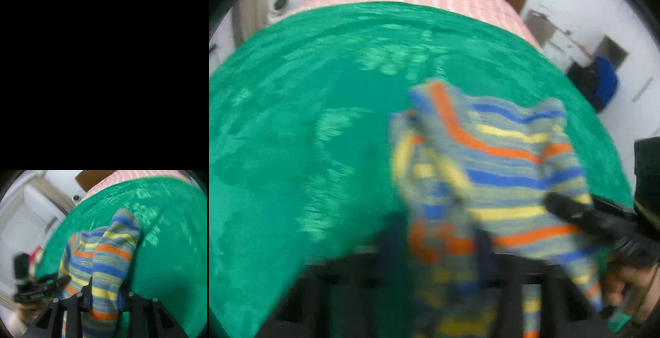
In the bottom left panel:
The camera sees the green bedspread at (168, 247) at a depth of 7.9 cm.
The camera sees the spot at pixel (84, 224) at a depth of 28.1 cm.
The spot at pixel (98, 295) lies at roughly 7.8 cm from the camera.
